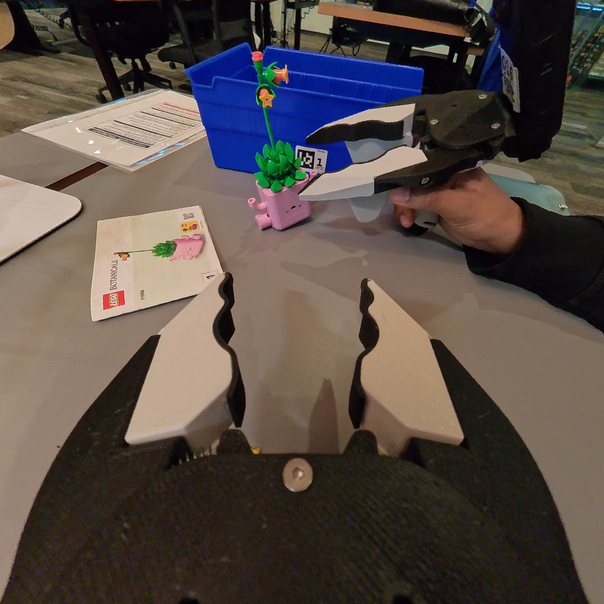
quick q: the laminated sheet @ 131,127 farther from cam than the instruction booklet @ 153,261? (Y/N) Y
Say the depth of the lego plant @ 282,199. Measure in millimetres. ~250 mm
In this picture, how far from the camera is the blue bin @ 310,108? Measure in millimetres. ~273 mm
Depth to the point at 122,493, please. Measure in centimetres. ~5.1 cm
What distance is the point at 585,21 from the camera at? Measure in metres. ~3.808 m
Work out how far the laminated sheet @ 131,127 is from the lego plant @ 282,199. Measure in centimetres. ~35.4 cm
